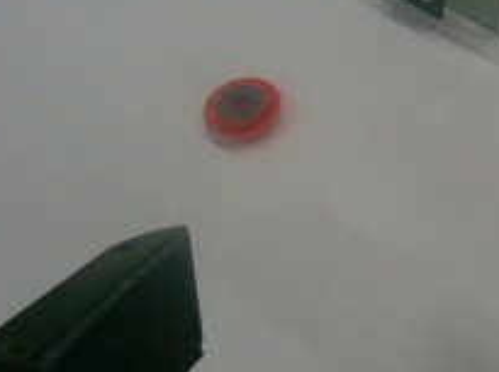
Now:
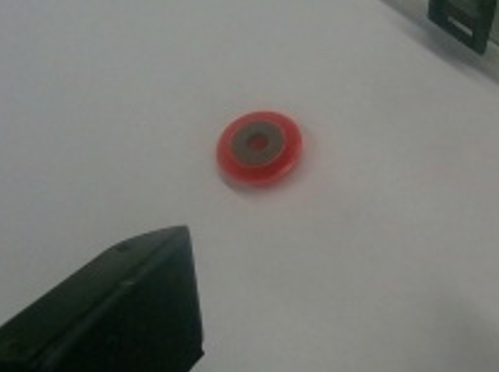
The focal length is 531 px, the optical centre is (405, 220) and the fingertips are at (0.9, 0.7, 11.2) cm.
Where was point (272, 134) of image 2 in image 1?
[254, 96]
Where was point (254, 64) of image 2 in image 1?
[235, 40]
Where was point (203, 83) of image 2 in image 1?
[189, 59]
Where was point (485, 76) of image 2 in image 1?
[445, 38]
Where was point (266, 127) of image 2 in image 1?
[248, 91]
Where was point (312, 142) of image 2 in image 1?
[290, 101]
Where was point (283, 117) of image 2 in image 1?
[264, 82]
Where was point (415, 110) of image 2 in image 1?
[382, 70]
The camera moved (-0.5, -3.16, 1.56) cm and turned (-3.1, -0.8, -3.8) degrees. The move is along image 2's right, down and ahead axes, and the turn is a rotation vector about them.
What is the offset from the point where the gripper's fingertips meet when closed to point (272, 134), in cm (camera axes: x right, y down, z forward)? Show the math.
Same point in image 1: (254, 96)
Lens distortion: small
Corrected for the turn = (254, 96) rotated by (3.1, 0.8, 3.8) degrees = (269, 56)
Parallax in y = 56 - 134 = -78 px
Pixels from centre = 56 - 220 = -164 px
Depth = (focal length × move down - pixels from centre × move ahead) / parallax = (531 × (-3.16) - (-164) × 1.56) / (-78) = (-1677.96 - (-255.84)) / (-78) = -1422.12 / (-78) = 18.2 cm
Right of the camera = (x - centre x) × depth / focal length = (272 - 405) × 18.2 / 531 = -4.6 cm
Down from the camera = (y - centre y) × depth / focal length = (134 - 220) × 18.2 / 531 = -2.9 cm
From the fingertips = (right, down, depth) - fingertips = (-4.6, -2.9, 18.2) - (0.9, 0.7, 11.2) = (-5.5, -3.6, 7.0) cm
Is that point where the fingertips would close? no
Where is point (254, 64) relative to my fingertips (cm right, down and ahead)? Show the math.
Same point in image 1: (235, 40)
Lens distortion: small
Corrected for the turn = (235, 40) rotated by (3.1, 0.8, 3.8) degrees = (253, -3)
Parallax in y = -3 - 64 = -67 px
Pixels from centre = -3 - 220 = -223 px
Depth = (focal length × move down - pixels from centre × move ahead) / parallax = (531 × (-3.16) - (-223) × 1.56) / (-67) = (-1677.96 - (-347.88)) / (-67) = -1330.08 / (-67) = 19.9 cm
Right of the camera = (x - centre x) × depth / focal length = (254 - 405) × 19.9 / 531 = -5.7 cm
Down from the camera = (y - centre y) × depth / focal length = (64 - 220) × 19.9 / 531 = -5.8 cm
From the fingertips = (right, down, depth) - fingertips = (-5.7, -5.8, 19.9) - (0.9, 0.7, 11.2) = (-6.6, -6.5, 8.7) cm
Is that point where the fingertips would close? no
